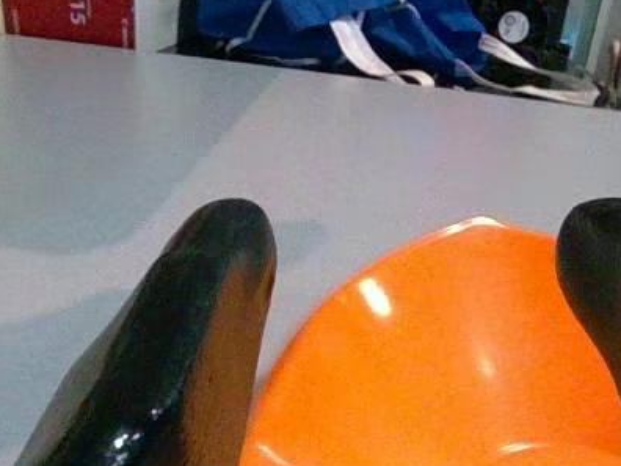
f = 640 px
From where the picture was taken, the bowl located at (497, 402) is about 21.4cm away.
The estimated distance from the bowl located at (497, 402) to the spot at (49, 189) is 27.5cm.
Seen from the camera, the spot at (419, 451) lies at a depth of 18.9cm.
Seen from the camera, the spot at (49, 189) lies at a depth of 37.0cm.
